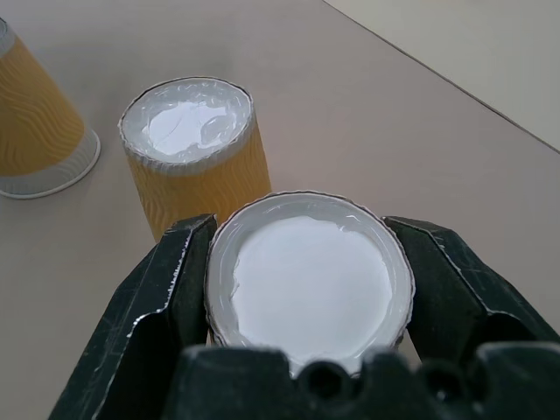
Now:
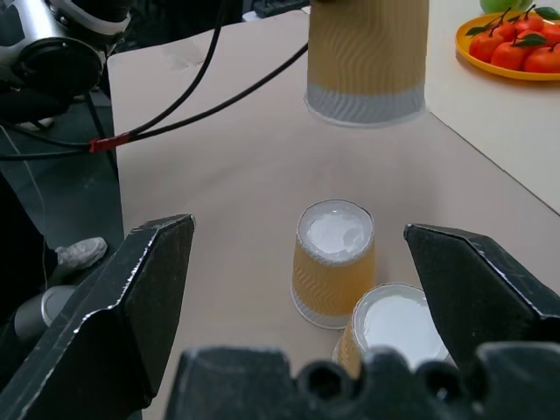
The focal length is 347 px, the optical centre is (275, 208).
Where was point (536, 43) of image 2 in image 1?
out of view
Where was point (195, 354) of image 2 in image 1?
on the gripper
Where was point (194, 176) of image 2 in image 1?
hidden
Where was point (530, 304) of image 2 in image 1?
on the gripper
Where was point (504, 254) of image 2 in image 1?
on the gripper
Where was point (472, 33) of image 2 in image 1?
out of view
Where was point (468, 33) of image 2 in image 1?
out of view
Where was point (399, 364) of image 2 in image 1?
on the gripper
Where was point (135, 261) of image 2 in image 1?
on the gripper
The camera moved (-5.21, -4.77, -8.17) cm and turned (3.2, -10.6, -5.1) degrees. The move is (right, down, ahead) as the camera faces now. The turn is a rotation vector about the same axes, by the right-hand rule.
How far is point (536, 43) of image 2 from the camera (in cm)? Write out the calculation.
Same point in image 1: out of view, so can't triangulate
Depth ≈ 44.7 cm
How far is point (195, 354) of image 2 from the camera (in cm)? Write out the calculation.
Same point in image 1: it moves with the camera, so can't triangulate
Depth ≈ 5.1 cm
